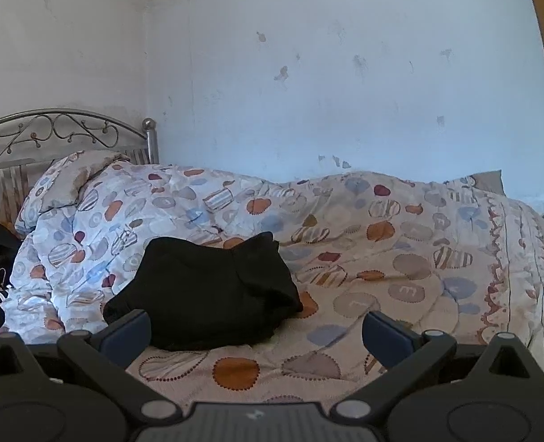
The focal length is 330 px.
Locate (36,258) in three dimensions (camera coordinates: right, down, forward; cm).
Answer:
(-63.8, 9.5, 73.1)

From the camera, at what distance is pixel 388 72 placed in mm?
1427

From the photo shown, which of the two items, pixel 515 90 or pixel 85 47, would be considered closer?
pixel 515 90

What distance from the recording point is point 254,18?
5.342ft

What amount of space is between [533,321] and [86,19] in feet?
7.523

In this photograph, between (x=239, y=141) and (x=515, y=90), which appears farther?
(x=239, y=141)

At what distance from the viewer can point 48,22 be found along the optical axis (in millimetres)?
1261

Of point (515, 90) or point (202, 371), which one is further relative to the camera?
point (515, 90)

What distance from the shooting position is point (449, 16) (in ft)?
4.003

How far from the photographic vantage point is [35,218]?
859 mm

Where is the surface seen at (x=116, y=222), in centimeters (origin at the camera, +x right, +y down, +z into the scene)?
(-39.4, 0.1, 77.9)

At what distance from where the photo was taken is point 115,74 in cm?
178.2

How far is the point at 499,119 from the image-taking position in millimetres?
1246

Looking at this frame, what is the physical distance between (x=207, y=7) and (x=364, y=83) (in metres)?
1.090

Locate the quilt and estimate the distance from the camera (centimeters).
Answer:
(387, 272), 51.8 centimeters

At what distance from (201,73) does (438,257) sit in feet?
5.796

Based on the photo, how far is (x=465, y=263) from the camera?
1.667ft

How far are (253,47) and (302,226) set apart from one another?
1359 mm
